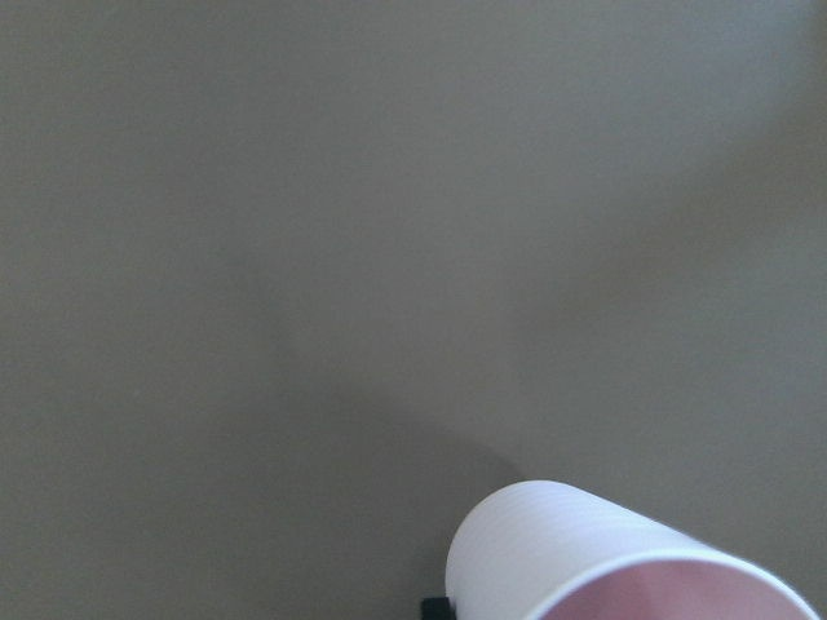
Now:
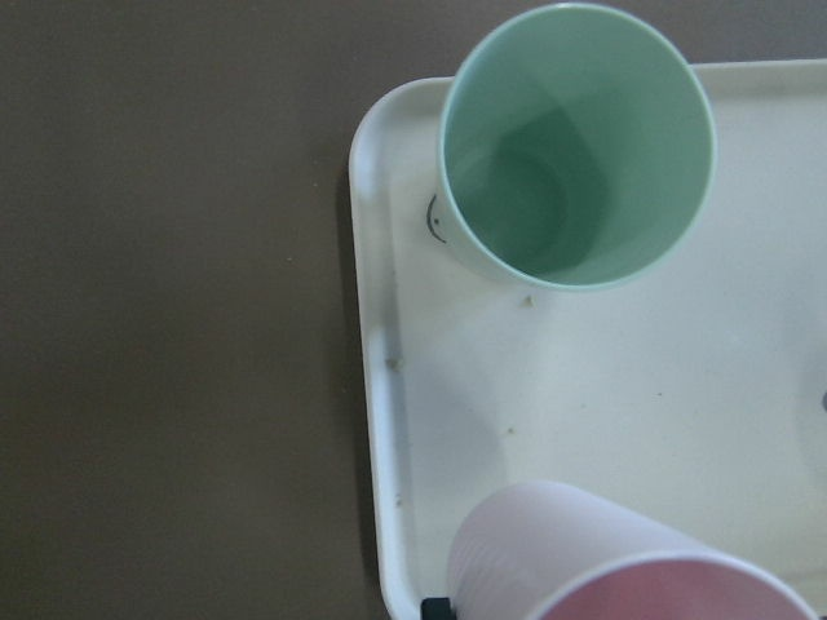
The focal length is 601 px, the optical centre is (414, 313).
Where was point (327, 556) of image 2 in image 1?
out of view
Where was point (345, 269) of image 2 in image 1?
out of view
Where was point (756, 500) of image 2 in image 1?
out of view
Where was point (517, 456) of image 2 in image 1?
out of view
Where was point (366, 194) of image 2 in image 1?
out of view
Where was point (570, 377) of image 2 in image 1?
out of view
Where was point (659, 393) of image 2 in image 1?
out of view
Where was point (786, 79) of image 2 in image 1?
out of view
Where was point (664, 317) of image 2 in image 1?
out of view
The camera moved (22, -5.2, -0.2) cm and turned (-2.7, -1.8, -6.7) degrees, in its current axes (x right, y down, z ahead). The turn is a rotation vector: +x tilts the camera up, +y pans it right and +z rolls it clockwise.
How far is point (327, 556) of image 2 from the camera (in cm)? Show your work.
In image 1: out of view, so can't triangulate
Depth by eye ~ 23.2 cm
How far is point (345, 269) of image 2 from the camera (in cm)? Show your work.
In image 1: out of view, so can't triangulate
Depth by eye ~ 23.7 cm
